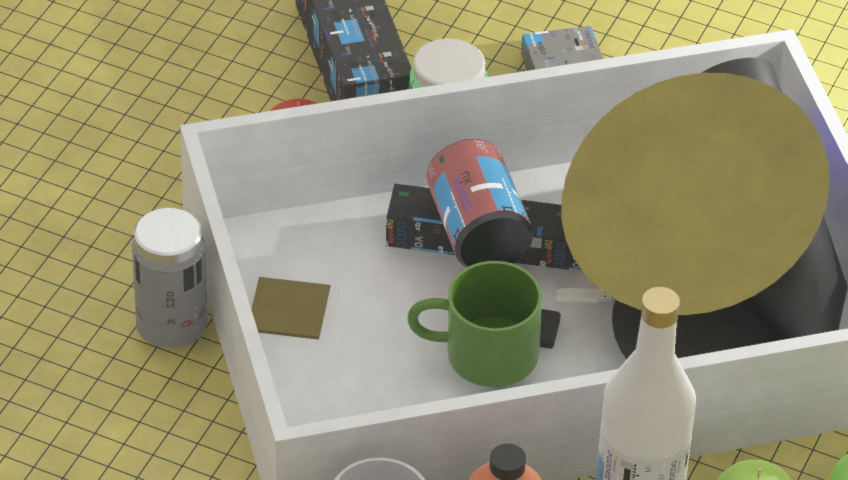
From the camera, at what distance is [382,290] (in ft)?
9.785

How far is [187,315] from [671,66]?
531mm

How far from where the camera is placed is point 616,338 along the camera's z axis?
2919mm

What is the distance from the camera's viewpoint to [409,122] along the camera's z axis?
301.8 centimetres

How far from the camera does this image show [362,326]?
2.949 meters

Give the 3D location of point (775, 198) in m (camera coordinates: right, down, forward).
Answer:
(0.317, -0.037, 2.890)

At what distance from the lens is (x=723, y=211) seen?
2901 mm

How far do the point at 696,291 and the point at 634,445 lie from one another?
10.46 inches

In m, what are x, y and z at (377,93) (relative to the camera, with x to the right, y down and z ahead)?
(-0.045, -0.142, 3.107)

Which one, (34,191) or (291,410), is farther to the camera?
(34,191)

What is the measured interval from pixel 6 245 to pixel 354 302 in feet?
1.101

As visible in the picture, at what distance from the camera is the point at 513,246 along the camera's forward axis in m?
2.922

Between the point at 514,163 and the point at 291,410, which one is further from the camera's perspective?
the point at 514,163

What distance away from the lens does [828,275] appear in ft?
9.443

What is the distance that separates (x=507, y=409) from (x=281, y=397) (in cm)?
24.7

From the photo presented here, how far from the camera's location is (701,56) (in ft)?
10.029

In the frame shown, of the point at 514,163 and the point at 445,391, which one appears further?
the point at 514,163
